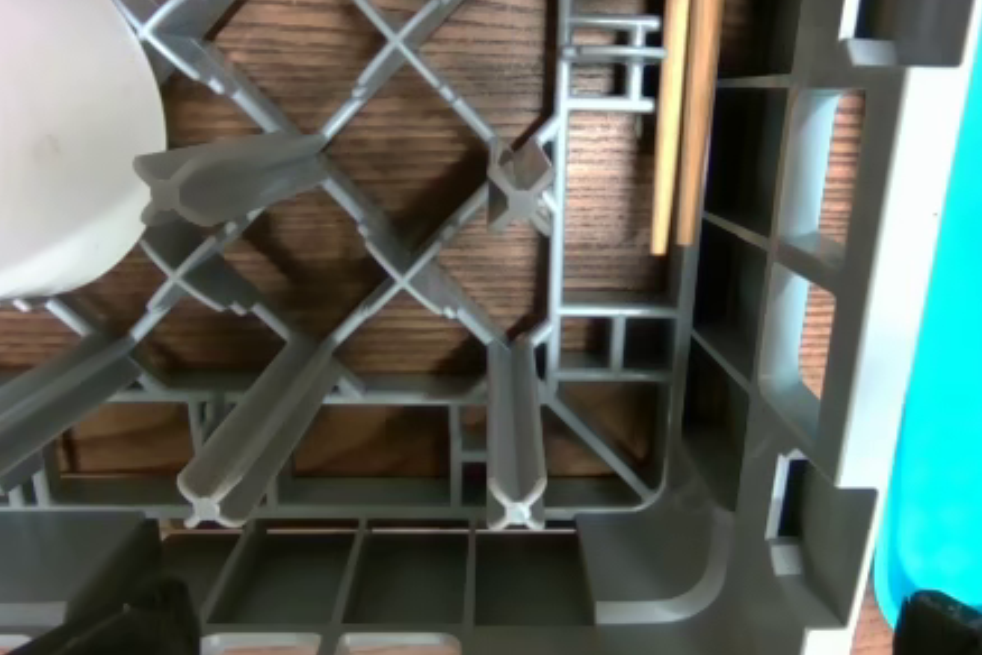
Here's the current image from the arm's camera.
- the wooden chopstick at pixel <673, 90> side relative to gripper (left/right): Right
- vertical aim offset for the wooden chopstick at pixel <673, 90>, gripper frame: Up by 54 mm
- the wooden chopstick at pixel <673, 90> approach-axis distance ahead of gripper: 108 mm
